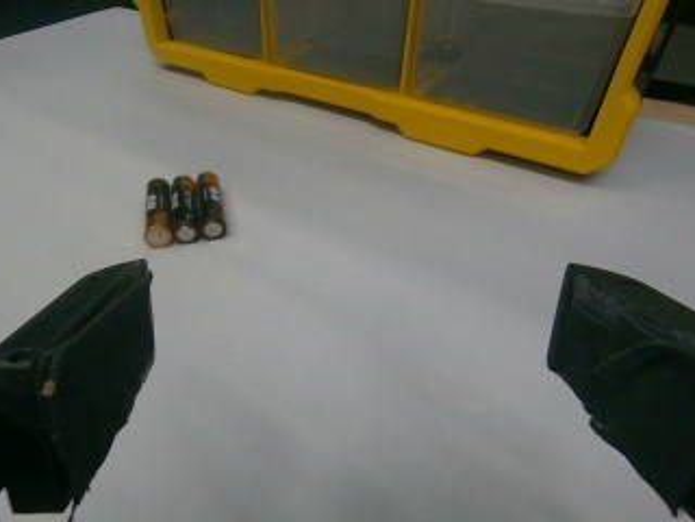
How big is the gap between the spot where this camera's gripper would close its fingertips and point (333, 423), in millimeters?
80

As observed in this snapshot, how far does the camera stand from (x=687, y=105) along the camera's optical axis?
15.95 inches

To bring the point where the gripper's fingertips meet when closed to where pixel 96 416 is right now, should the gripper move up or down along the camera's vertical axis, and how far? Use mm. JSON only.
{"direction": "down", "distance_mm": 17}

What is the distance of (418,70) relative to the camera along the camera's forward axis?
1.054ft

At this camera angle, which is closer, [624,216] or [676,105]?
[624,216]

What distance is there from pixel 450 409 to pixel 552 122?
201mm

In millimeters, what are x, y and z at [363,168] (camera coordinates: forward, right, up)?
(310, 10, 60)

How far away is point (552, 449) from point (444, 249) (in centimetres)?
10.9

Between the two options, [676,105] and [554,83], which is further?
[676,105]

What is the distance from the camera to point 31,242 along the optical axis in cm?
23.9

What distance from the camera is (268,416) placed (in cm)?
17.3

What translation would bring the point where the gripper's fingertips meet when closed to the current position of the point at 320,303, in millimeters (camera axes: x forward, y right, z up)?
(105, -11, -13)

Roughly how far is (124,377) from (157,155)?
271 mm

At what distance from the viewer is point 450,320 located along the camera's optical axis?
21.4 cm

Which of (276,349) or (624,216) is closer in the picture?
(276,349)

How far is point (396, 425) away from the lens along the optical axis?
0.174 meters

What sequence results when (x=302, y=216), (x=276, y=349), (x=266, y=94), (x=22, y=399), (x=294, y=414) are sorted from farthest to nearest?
(x=266, y=94)
(x=302, y=216)
(x=276, y=349)
(x=294, y=414)
(x=22, y=399)

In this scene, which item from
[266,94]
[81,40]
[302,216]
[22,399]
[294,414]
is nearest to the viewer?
[22,399]

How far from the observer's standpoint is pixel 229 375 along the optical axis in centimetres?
18.5

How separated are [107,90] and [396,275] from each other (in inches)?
12.78

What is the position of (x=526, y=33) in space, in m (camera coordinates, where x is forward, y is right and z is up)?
(0.277, 0.101, 0.129)

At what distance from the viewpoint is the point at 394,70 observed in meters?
0.331

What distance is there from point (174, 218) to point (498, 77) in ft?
0.697

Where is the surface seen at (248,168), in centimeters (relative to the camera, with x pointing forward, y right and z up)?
(30.4, -6.5, 6.0)

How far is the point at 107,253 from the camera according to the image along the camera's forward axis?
0.236 meters

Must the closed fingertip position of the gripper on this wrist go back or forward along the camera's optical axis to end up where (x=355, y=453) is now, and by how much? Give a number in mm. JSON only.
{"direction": "forward", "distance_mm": 52}
